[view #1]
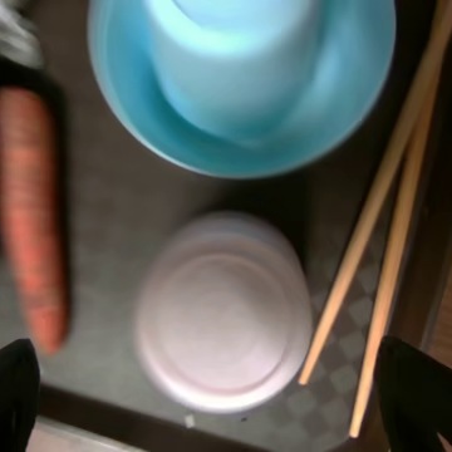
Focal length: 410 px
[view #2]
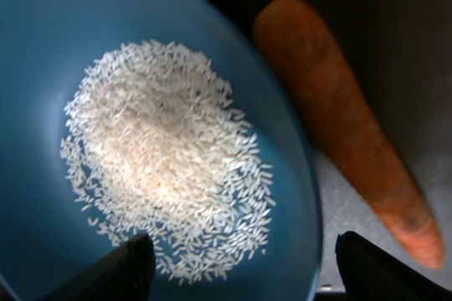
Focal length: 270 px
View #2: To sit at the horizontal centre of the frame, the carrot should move left.
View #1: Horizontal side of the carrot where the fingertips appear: right
